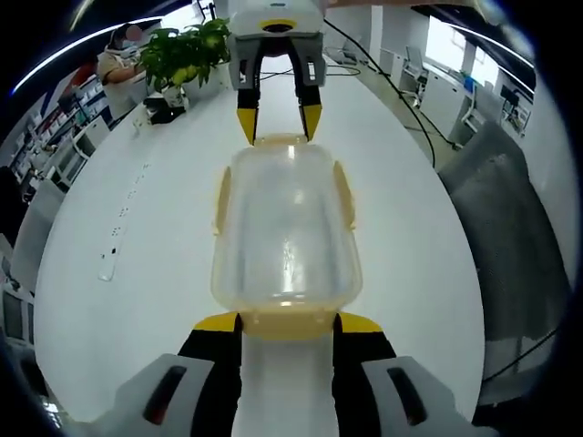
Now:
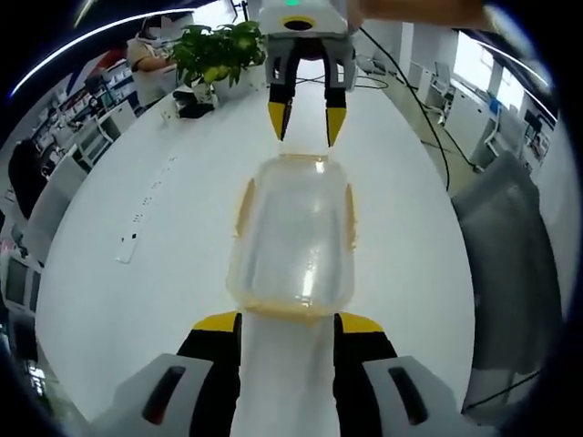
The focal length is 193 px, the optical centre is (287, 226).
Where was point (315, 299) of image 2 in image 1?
[313, 294]
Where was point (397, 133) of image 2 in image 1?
[374, 114]
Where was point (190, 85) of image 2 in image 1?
[161, 90]
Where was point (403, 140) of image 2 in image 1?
[381, 121]
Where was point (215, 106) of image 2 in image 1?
[186, 109]
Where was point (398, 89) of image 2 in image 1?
[371, 76]
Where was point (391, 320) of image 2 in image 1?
[395, 305]
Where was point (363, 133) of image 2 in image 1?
[339, 117]
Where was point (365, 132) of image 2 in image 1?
[342, 116]
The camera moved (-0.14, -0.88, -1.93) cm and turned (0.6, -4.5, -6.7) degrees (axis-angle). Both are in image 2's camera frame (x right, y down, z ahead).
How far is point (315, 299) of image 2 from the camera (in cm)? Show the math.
Match in image 1: (313, 294)
Lens distortion: small
Without the rotation = (313, 294) rotated by (-0.6, 4.5, 6.7) degrees = (320, 301)
Disparity in x = 320 - 315 = 5 px, too small to triangulate
Depth ≈ 20.9 cm
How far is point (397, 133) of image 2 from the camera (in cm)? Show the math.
Match in image 1: (374, 114)
Lens distortion: too large to triangulate
Depth ≈ 38.6 cm
